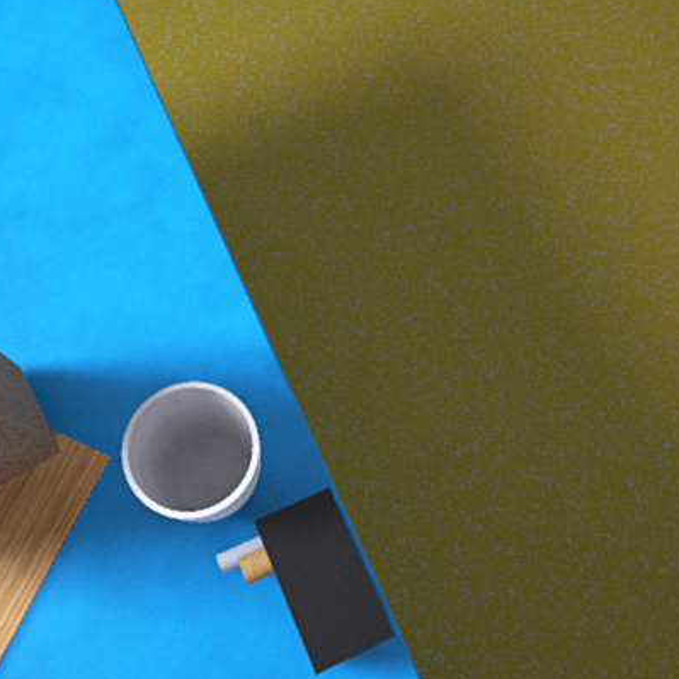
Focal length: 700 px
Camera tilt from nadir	19 deg
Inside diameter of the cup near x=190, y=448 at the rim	6.9 cm
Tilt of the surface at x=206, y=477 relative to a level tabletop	0 deg
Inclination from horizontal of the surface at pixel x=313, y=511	0 deg
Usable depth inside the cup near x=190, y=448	10.0 cm
